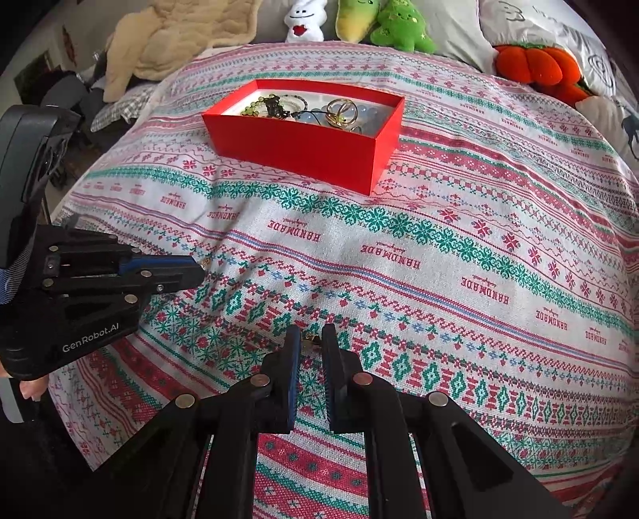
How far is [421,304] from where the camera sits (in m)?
0.140

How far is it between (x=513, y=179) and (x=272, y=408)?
0.281m

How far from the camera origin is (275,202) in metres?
0.185

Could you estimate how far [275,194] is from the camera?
186 millimetres

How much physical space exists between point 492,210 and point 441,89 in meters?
0.258

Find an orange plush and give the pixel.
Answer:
(535,68)

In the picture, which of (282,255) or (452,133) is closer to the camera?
(282,255)

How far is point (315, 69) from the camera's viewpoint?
331mm

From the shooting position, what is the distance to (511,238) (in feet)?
0.474

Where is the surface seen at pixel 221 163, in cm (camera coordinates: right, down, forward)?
(-9.7, -11.2, 23.0)

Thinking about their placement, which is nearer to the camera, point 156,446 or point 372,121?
point 156,446

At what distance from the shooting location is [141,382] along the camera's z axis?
11.8cm

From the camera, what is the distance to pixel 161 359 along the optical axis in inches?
5.03

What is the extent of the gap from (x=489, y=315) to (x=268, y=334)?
141mm

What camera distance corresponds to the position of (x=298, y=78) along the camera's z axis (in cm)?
33.3

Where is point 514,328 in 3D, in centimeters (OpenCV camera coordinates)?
(13.7, 4.0, 12.1)

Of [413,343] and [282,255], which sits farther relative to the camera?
[282,255]

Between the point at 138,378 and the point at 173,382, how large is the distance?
0.102 feet

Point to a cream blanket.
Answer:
[179, 40]
